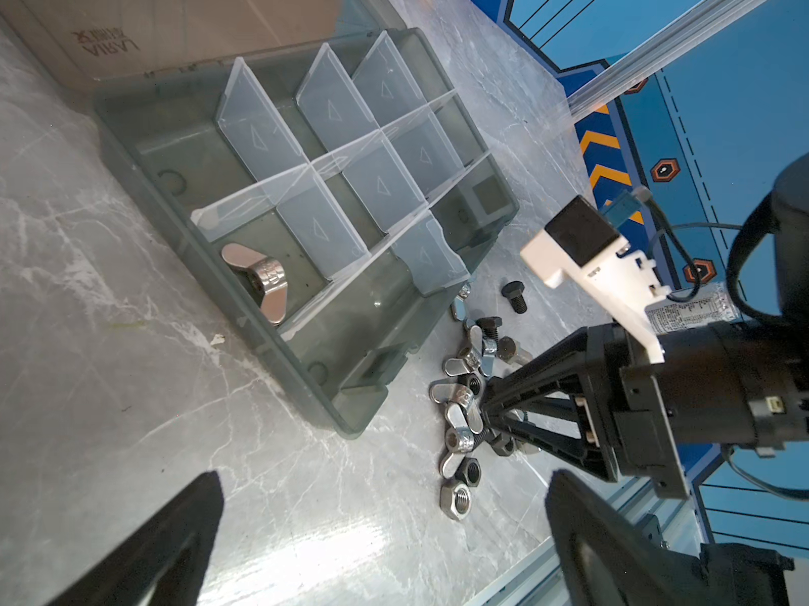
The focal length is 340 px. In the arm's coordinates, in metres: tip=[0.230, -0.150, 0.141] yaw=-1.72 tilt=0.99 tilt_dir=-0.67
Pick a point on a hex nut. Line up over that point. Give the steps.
Hex nut: at (454, 493)
Where the gripper would land: (240, 462)
Error right in the image ≈ 0.161 m
Error up in the image ≈ -0.028 m
Image right, in the arm's axes = (cos(yaw), sin(yaw)) = (cos(-1.72), sin(-1.72)) = (-0.149, -0.989)
Image up, in the arm's axes = (-sin(yaw), cos(yaw)) = (0.989, -0.149)
Move = error right × image right + error up × image up = 0.161 × (-0.149, -0.989) + (-0.028) × (0.989, -0.149) = (-0.052, -0.155) m
New position = tip + move = (0.230, -0.150) + (-0.052, -0.155) = (0.178, -0.305) m
Length of the move = √((-0.052)² + (-0.155)²) = 0.163 m
Lined up before moving (within 0.02 m)? 0.163 ≥ 0.02, so no
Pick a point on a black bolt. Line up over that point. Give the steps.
Black bolt: at (511, 291)
Where the gripper would land: (240, 462)
Error right in the image ≈ 0.269 m
Error up in the image ≈ 0.152 m
Image right, in the arm's axes = (cos(yaw), sin(yaw)) = (cos(-1.72), sin(-1.72)) = (-0.149, -0.989)
Image up, in the arm's axes = (-sin(yaw), cos(yaw)) = (0.989, -0.149)
Move = error right × image right + error up × image up = 0.269 × (-0.149, -0.989) + 0.152 × (0.989, -0.149) = (0.110, -0.289) m
New position = tip + move = (0.230, -0.150) + (0.110, -0.289) = (0.340, -0.439) m
Length of the move = √(0.110² + (-0.289)²) = 0.309 m
Lined up before moving (within 0.02 m)? 0.309 ≥ 0.02, so no
